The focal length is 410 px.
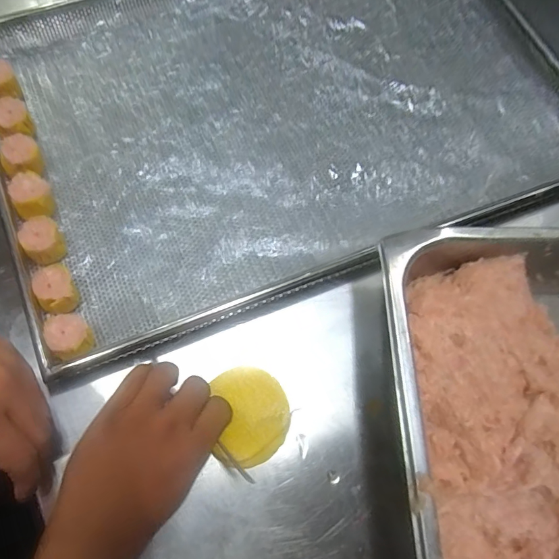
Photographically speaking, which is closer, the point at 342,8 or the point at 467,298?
the point at 467,298

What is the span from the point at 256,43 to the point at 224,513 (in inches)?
19.81

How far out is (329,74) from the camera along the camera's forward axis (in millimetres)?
507

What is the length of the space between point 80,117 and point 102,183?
9.0 cm

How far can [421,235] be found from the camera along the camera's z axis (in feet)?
1.246

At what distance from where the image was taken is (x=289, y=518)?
331 millimetres

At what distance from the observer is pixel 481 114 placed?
1.695 ft

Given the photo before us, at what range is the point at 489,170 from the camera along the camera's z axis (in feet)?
1.580

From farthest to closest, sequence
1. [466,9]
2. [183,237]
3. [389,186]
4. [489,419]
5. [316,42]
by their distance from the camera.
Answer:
1. [466,9]
2. [316,42]
3. [389,186]
4. [183,237]
5. [489,419]

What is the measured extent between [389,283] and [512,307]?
0.354ft

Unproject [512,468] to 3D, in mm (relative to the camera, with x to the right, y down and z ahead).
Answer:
(176, 149, 339)

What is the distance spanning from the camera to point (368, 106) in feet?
1.648

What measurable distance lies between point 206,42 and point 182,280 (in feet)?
0.961

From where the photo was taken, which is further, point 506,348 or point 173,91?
point 173,91

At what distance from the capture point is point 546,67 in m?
0.561

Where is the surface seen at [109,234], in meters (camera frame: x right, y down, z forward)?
(-0.170, -0.044, 0.389)

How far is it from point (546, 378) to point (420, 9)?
455mm

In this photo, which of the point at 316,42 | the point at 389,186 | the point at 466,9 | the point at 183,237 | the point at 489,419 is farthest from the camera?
the point at 466,9

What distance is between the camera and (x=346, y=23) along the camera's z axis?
0.536 metres

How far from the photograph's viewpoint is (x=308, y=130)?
47.7 cm

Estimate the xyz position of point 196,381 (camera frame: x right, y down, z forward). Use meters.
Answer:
(-0.064, 0.078, 0.296)

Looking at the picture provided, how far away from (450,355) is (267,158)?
260 mm
